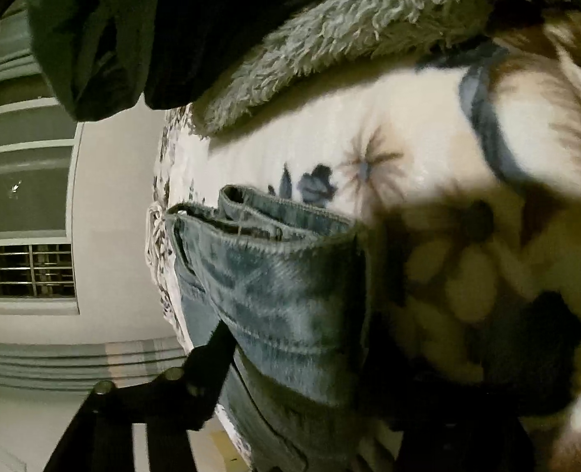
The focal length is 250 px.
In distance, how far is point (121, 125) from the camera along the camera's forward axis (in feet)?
3.803

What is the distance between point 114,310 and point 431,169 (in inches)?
67.93

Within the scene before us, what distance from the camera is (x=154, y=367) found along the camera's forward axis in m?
1.230

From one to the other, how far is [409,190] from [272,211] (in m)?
0.077

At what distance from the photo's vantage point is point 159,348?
4.240 ft

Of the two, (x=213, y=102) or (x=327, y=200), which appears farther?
(x=213, y=102)

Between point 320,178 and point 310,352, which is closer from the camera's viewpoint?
point 310,352

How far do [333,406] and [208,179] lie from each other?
0.861ft

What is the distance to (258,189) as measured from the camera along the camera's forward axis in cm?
17.4

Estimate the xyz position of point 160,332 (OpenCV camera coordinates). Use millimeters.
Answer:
(-873, 619, 1444)

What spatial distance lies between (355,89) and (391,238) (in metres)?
0.068

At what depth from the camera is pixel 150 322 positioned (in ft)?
4.601

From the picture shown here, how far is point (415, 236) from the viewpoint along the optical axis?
78mm

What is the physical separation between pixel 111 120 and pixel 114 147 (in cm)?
18.2

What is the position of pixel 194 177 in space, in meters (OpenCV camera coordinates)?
(-0.137, -0.087, 0.341)

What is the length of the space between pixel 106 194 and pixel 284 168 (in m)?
1.510

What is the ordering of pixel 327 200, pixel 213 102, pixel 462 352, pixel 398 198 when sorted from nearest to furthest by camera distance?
1. pixel 462 352
2. pixel 398 198
3. pixel 327 200
4. pixel 213 102

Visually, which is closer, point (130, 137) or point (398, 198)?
point (398, 198)

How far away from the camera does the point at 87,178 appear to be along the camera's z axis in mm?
1107

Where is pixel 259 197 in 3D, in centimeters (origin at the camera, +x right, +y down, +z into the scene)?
(-1.9, -2.3, 15.1)

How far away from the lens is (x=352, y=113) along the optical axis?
10.0 cm

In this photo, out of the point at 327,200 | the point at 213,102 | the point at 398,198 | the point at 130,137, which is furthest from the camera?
the point at 130,137

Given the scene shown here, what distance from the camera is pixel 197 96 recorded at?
0.631 ft
